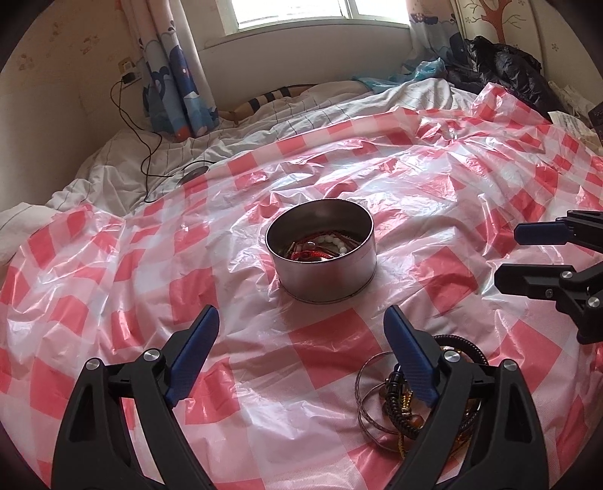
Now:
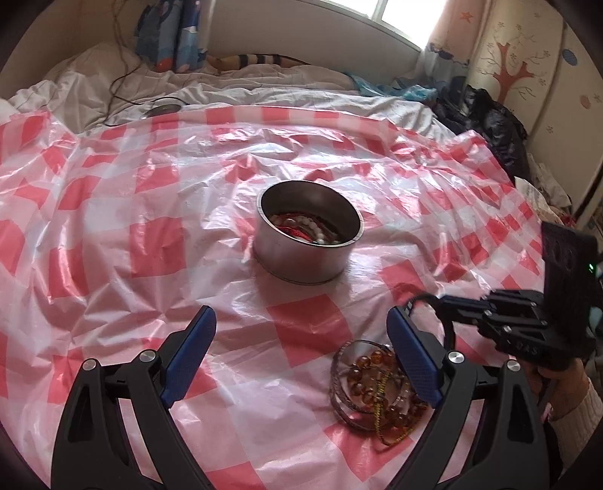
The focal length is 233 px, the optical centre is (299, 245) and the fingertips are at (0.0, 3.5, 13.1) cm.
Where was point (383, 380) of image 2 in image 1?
[408, 393]
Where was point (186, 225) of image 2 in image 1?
[215, 271]
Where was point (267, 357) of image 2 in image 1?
[291, 380]
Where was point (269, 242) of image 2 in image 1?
[284, 270]
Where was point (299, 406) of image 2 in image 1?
[322, 427]
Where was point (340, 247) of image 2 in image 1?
[348, 256]
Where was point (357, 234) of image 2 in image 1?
[368, 236]
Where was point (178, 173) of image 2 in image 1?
[208, 228]
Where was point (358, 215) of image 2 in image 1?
[370, 216]
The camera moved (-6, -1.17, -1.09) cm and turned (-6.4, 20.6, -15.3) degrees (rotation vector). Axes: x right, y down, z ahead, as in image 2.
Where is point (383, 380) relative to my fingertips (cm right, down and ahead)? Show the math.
Match in image 1: (408, 393)
Lens distortion: large, but it mostly cancels out here
With the camera's turn undone = (408, 393) rotated by (6.4, -20.6, 15.3) degrees = (281, 361)
Parallax in x = 281 - 383 = -102 px
Pixels from centre = 281 - 299 = -18 px
Depth = (focal length · move right - pixels from centre · move ahead) / parallax = (233 · (-6) - (-18) · (-1.09)) / (-102) = (-1398 - 19.62) / (-102) = -1417.62 / (-102) = 13.9 cm
Right of the camera ≈ 6.0 cm
Down from the camera ≈ 9.7 cm
Offset = (right, down, depth) - fingertips = (6.0, 9.7, 13.9) - (0.0, 3.5, 13.1) = (6.0, 6.2, 0.8) cm
Between the fingers? no
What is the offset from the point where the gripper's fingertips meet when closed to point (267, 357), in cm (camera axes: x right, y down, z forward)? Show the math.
Match in image 1: (291, 380)
Lens distortion: large, but it mostly cancels out here
With the camera's turn undone = (291, 380) rotated by (6.4, -20.6, 15.3) degrees = (171, 341)
Parallax in x = 171 - 267 = -96 px
Pixels from centre = 171 - 299 = -128 px
Depth = (focal length · move right - pixels from centre · move ahead) / parallax = (233 · (-6) - (-128) · (-1.09)) / (-96) = (-1398 - 139.52) / (-96) = -1537.52 / (-96) = 16.0 cm
Right of the camera ≈ -2.5 cm
Down from the camera ≈ 8.5 cm
Offset = (right, down, depth) - fingertips = (-2.5, 8.5, 16.0) - (0.0, 3.5, 13.1) = (-2.5, 5.0, 2.9) cm
Between the fingers? no
